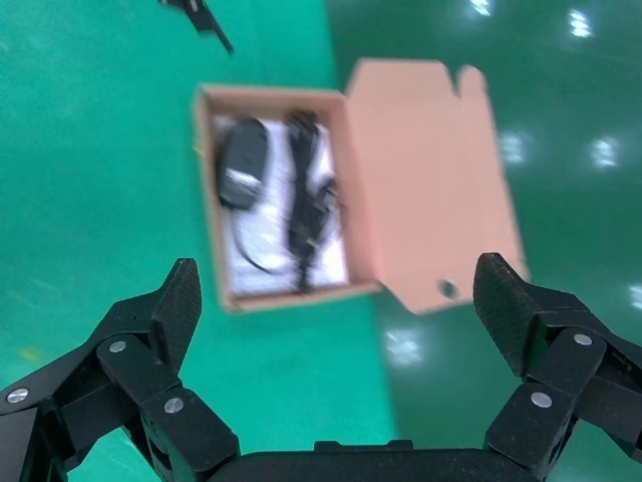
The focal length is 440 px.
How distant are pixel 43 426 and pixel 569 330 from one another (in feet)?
0.377

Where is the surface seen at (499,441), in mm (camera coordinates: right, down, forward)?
(30, 33, 73)

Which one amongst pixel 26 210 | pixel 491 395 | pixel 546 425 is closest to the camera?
pixel 546 425

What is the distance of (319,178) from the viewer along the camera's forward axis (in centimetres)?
55.8

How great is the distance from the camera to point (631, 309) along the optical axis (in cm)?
70.6

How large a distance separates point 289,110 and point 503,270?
0.461 m

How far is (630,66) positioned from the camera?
2.590 feet

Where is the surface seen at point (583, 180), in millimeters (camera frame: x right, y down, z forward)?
(426, -99, 720)

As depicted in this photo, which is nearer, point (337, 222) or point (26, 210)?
point (26, 210)

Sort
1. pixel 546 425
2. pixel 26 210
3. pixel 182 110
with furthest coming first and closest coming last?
pixel 182 110 → pixel 26 210 → pixel 546 425

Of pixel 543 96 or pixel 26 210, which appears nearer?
pixel 26 210

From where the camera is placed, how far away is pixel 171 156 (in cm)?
49.1

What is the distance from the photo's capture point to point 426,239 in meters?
0.553

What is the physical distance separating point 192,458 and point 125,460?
16.58 inches

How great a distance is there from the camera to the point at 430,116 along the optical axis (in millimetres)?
594

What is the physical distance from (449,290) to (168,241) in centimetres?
34.6

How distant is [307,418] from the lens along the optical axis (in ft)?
1.657

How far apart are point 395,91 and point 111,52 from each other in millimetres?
344

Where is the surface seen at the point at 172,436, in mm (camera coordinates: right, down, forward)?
(-26, 34, 74)

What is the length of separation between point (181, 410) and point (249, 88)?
482 millimetres

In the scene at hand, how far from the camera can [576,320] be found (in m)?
0.111

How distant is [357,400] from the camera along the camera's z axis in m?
0.538

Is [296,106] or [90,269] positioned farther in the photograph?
[296,106]
